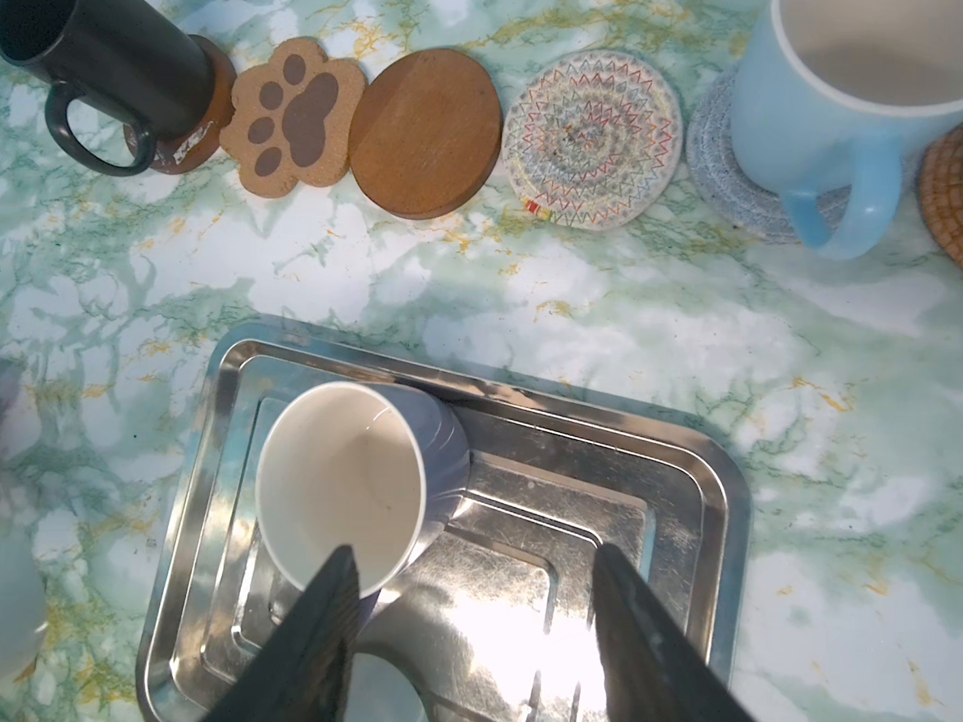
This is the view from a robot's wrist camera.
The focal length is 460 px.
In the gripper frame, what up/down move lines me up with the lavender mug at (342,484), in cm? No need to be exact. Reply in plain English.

It's 11 centimetres down in the gripper's frame.

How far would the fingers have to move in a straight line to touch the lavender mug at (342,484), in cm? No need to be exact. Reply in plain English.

My estimate: 19 centimetres.

